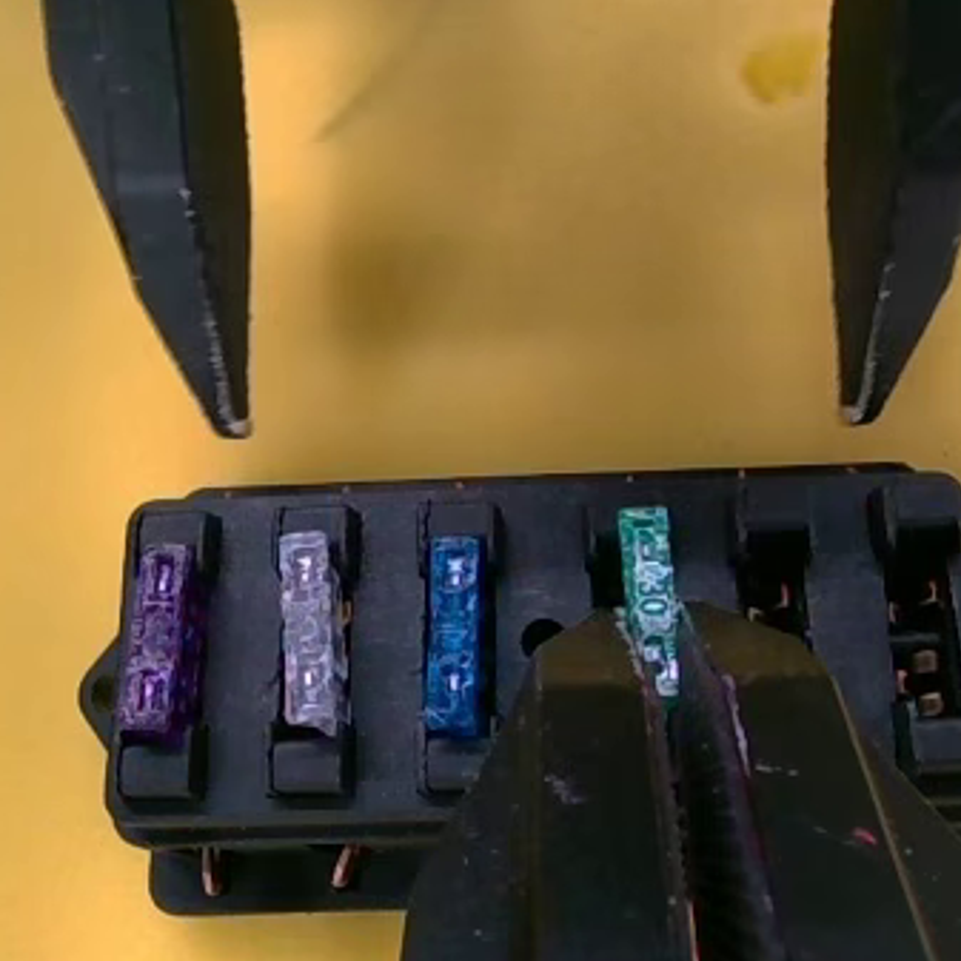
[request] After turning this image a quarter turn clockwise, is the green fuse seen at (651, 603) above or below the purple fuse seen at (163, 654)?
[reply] below
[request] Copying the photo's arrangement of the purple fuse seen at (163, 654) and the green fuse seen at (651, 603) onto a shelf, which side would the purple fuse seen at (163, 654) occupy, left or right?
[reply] left
